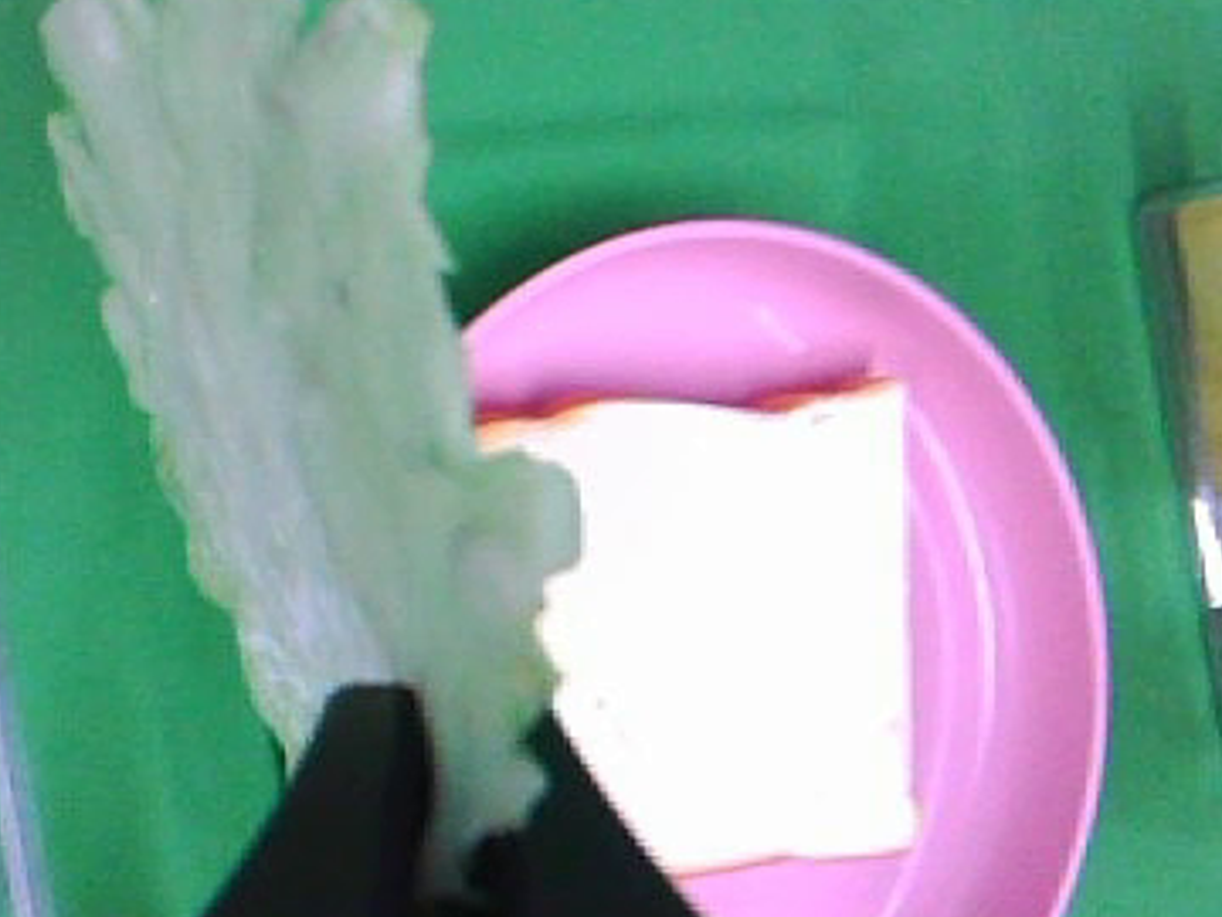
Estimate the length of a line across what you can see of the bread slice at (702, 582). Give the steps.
Actual size ≈ 10.0 cm
Edges: (691, 407), (721, 868)
Size in pixels = √((721 − 691)² + (868 − 407)²) = 462 px
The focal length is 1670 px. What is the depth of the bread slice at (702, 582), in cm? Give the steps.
Distance from the camera = focal length × actual size ÷ size in pixels = 1670 × 10.0 ÷ 462 = 36.1 cm
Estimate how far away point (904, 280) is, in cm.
38.9
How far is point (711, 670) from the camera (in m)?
0.37
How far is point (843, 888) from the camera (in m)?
0.41
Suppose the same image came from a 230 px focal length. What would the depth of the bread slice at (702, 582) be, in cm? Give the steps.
Distance from the camera = focal length × actual size ÷ size in pixels = 230 × 10.0 ÷ 462 = 5.0 cm
